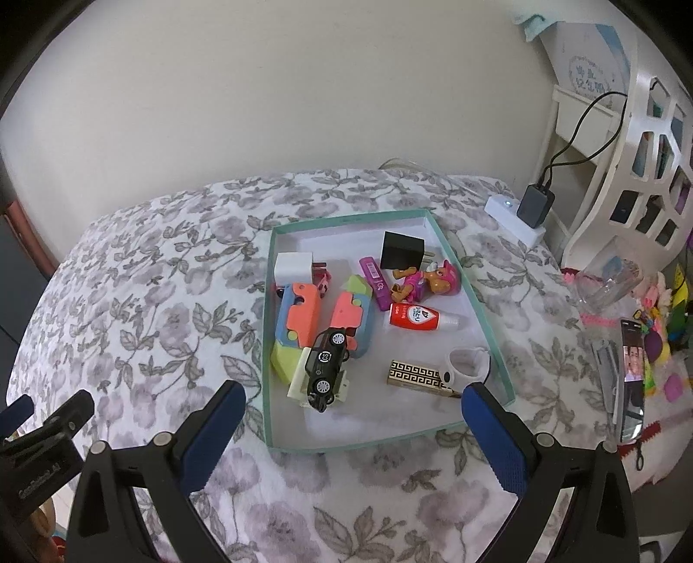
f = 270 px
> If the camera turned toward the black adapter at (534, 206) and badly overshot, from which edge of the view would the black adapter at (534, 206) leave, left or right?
Left
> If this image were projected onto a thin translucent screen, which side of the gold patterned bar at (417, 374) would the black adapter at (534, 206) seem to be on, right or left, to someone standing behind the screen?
Left
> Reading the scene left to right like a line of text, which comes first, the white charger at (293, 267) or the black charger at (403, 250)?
The white charger
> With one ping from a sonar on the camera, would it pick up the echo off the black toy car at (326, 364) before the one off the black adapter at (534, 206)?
Yes
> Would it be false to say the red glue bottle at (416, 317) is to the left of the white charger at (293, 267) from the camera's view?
Yes
